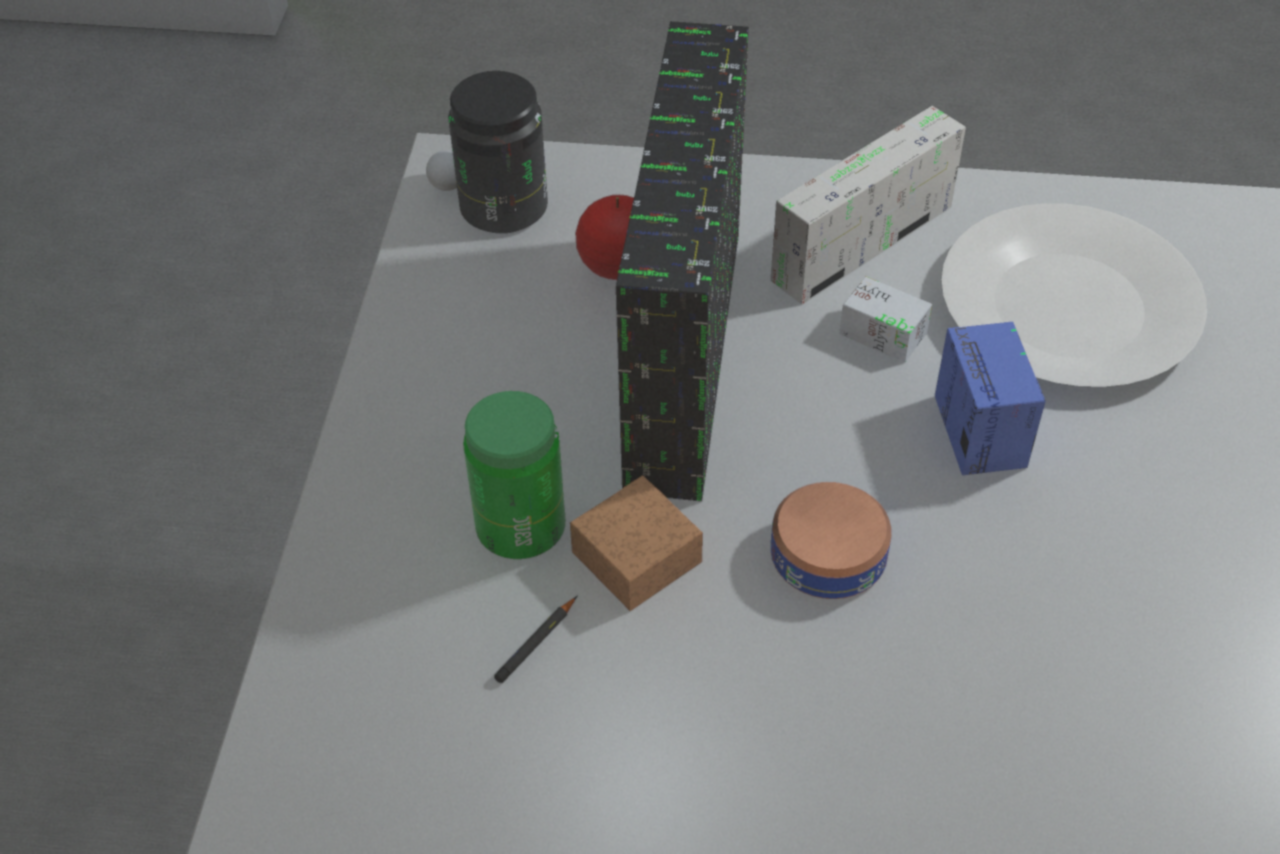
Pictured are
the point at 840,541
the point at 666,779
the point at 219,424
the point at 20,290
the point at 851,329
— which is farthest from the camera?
the point at 20,290

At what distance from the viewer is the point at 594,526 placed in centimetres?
113.8

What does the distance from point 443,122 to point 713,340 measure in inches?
58.23

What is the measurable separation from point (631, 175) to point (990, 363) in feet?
1.357

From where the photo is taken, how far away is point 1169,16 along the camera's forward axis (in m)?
2.677

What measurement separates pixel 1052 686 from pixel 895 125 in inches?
61.14

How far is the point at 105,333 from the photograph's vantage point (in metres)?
2.223

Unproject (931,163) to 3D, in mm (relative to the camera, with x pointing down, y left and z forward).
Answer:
(-220, -244, 1339)

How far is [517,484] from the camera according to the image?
109.4 cm

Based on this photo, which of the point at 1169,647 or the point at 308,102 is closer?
the point at 1169,647

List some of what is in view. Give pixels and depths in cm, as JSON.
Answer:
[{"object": "plate", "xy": [1078, 292], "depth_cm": 133.4}, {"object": "jar", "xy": [498, 151], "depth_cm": 131.8}]

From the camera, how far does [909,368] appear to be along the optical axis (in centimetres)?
128.5

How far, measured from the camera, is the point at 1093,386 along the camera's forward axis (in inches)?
50.01

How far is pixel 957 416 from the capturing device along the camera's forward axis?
3.956 ft

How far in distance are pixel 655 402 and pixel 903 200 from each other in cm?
35.2

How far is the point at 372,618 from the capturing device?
3.721ft

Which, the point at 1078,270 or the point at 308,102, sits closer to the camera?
the point at 1078,270

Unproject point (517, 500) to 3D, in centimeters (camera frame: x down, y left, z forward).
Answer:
(5.1, 8.5, 110.7)
